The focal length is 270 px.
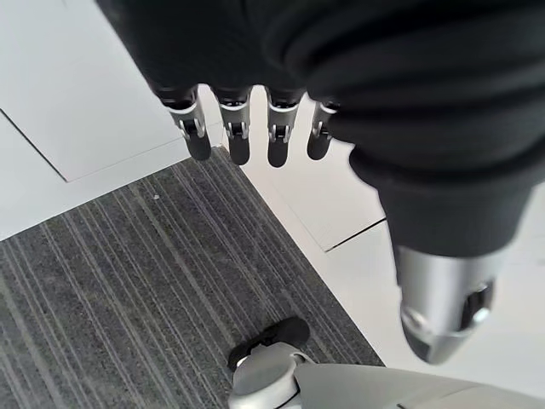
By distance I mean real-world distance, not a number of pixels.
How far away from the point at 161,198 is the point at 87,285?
24.5 centimetres

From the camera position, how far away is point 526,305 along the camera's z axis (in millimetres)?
298

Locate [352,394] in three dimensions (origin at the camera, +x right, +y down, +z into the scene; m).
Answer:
(0.046, 0.110, 0.167)

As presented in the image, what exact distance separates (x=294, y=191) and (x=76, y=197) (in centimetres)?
48.9

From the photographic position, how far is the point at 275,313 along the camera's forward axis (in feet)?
2.102

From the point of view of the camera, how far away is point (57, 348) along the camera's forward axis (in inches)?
20.15

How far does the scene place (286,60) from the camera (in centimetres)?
6.0

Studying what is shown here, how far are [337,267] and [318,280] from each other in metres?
0.105

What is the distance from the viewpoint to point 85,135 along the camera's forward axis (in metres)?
0.480

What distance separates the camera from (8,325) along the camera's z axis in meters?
0.502

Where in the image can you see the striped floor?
[129,290]

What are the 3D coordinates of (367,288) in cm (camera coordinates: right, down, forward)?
(18.0, 14.2, 54.8)

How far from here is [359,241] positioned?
1.613 ft

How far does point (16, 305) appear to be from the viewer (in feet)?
1.697

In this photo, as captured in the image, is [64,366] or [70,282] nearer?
[64,366]

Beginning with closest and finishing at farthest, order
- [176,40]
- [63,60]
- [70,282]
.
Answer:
[176,40]
[63,60]
[70,282]

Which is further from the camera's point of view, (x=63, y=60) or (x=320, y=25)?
(x=63, y=60)
